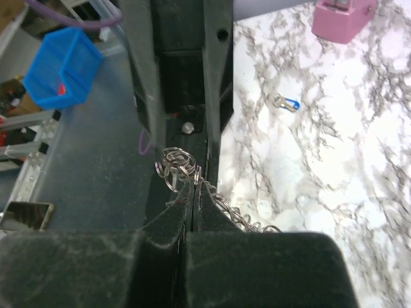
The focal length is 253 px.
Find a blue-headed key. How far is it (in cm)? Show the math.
Pixel: (287, 102)
Endpoints: (274, 99), (298, 108)
Apparent size = sqrt((298 - 274)^2 + (108 - 99)^2) = 26 px
Real size: about 5.6 cm
Depth = focal length * real size / apparent size = 253 * 5.6 / 26 = 54.5 cm
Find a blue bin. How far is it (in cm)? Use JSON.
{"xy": [61, 73], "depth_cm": 69.2}
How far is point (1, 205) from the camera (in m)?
0.795
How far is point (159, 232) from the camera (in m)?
0.078
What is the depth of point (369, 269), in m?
0.357
